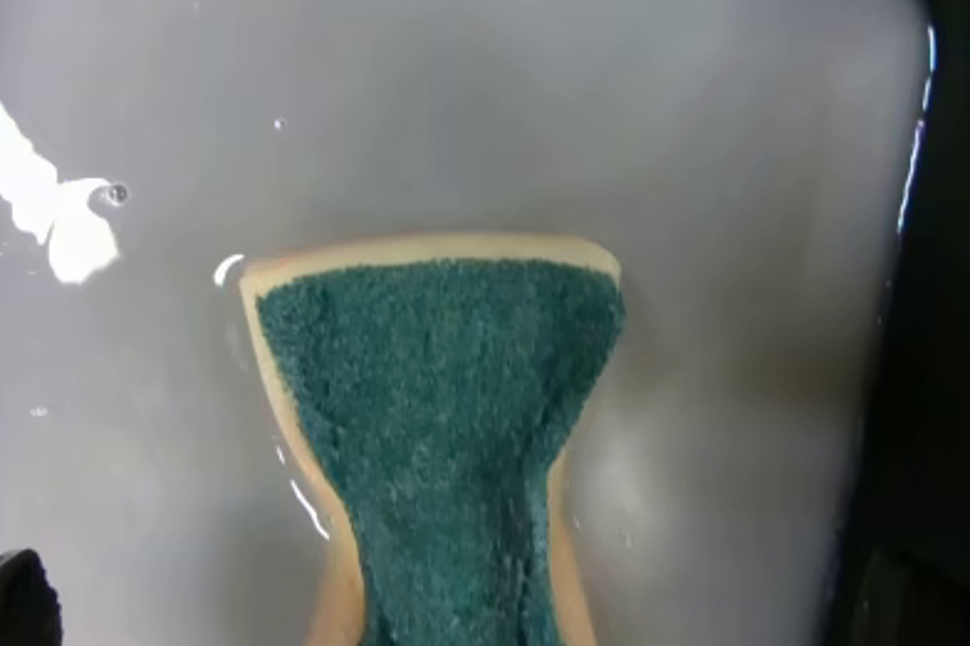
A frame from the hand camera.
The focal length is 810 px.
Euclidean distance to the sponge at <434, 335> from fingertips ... 33 mm
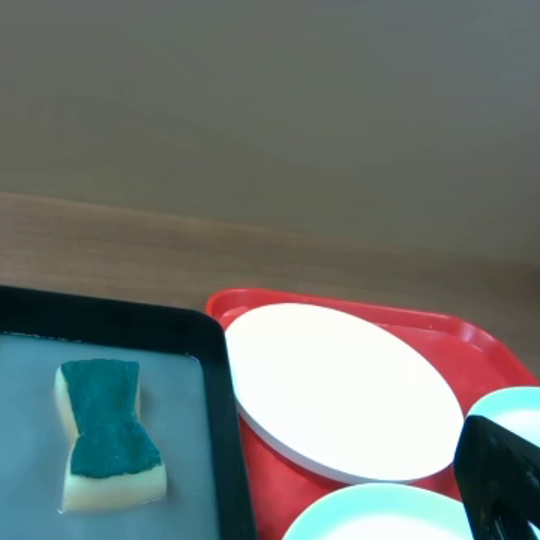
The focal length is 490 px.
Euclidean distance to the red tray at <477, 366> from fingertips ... 445 mm
